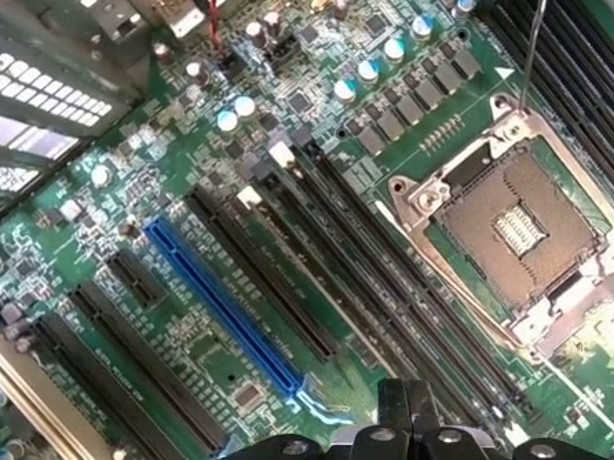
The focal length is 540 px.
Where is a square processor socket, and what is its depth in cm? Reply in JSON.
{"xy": [511, 219], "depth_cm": 23.2}
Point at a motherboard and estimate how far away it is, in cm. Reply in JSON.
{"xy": [331, 208], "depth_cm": 22.4}
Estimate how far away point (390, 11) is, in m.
0.227
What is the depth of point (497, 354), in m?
0.234
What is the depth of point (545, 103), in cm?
23.2
